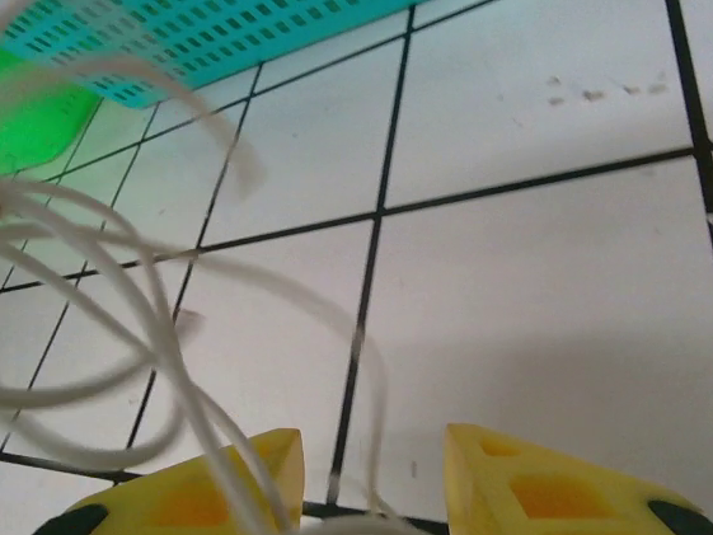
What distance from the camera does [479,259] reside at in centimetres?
15.2

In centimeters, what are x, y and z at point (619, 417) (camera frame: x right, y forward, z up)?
(6.0, 11.3, -3.4)

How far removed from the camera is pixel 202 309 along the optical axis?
0.213 metres

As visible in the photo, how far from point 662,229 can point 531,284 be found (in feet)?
0.116

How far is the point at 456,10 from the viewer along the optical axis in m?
0.217

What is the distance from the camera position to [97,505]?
0.066m

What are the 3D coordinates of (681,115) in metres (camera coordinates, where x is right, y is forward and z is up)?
(0.092, 0.139, 0.043)

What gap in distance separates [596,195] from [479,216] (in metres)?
0.035

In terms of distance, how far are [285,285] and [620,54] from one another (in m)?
0.139

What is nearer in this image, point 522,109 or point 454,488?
point 454,488

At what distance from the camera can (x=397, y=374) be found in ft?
0.488

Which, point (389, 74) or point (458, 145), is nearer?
point (458, 145)

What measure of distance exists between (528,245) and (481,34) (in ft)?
0.341

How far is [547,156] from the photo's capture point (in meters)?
0.157

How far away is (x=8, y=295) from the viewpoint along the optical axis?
13.08 inches

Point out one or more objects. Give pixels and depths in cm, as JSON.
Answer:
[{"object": "green basket", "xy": [5, 137], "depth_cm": 37.7}]

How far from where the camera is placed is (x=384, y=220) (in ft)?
0.595

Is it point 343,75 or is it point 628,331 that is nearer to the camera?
point 628,331
